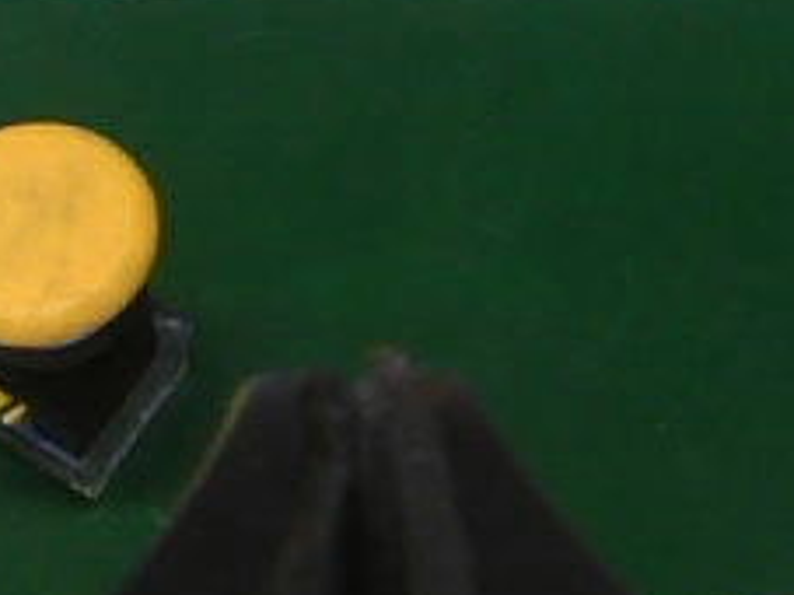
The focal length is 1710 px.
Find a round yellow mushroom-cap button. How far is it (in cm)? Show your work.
Location: (40, 222)
Edge pixels: (34, 124), (34, 348)
Size in pixels = 348 − 124 = 224 px
Physical size ≈ 3.9 cm
Distance from the camera = focal length × physical size ÷ size in pixels = 1710 × 3.9 ÷ 224 = 29.8 cm
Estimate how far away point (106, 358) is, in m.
0.304
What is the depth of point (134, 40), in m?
0.369
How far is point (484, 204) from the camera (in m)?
0.350
